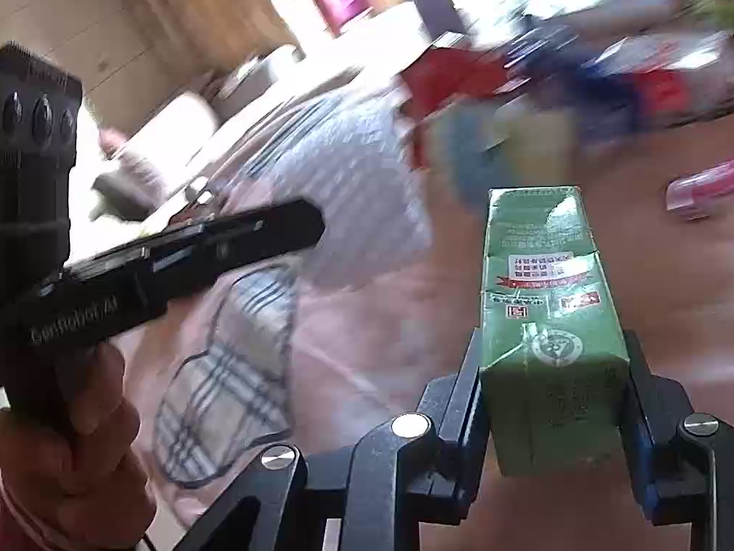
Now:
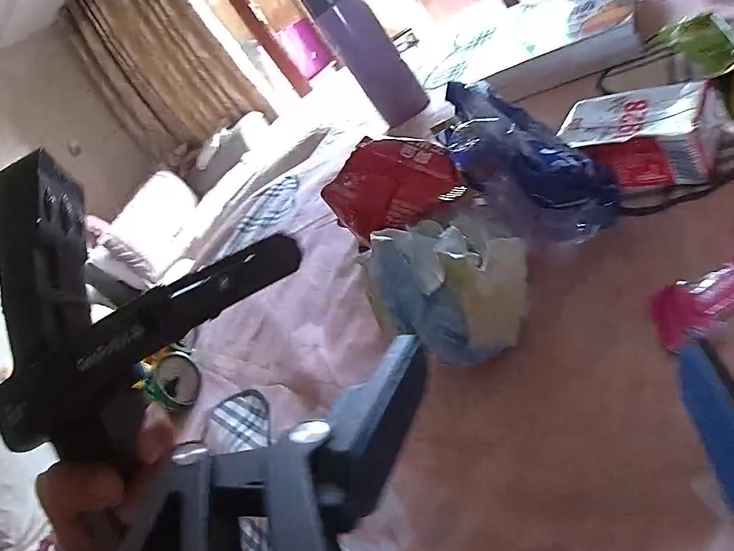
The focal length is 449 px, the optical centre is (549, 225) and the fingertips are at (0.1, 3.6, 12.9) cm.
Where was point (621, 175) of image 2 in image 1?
[648, 98]
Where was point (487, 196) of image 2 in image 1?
[537, 93]
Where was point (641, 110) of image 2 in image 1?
[673, 49]
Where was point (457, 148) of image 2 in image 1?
[514, 57]
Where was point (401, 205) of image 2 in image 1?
[465, 91]
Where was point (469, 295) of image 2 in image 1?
[517, 157]
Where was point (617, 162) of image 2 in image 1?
[647, 86]
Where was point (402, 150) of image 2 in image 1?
[467, 55]
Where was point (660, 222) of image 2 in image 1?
[676, 133]
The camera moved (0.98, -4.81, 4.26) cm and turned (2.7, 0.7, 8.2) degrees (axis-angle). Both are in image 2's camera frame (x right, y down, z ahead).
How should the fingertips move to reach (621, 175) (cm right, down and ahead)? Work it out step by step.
Match in image 1: (648, 98)
Lens distortion: too large to triangulate
Estimated depth ≈ 23.4 cm
Right of the camera = (x - centre x) × depth / focal length = (621 - 549) × 23.4 / 449 = 3.8 cm
Down from the camera = (y - centre y) × depth / focal length = (175 - 225) × 23.4 / 449 = -2.6 cm
From the fingertips = (right, down, depth) - fingertips = (3.8, -2.6, 23.4) - (0.1, 3.6, 12.9) = (3.7, -6.2, 10.5) cm
If I closed now, would that point be between the fingertips? no
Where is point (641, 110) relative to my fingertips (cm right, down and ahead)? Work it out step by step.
Match in image 1: (673, 49)
Lens distortion: too large to triangulate
Estimated depth ≈ 22.9 cm
Right of the camera ≈ 4.9 cm
Down from the camera ≈ -6.1 cm
From the fingertips = (right, down, depth) - fingertips = (4.9, -6.1, 22.9) - (0.1, 3.6, 12.9) = (4.8, -9.7, 10.0) cm
If I closed now, would that point be between the fingertips? no
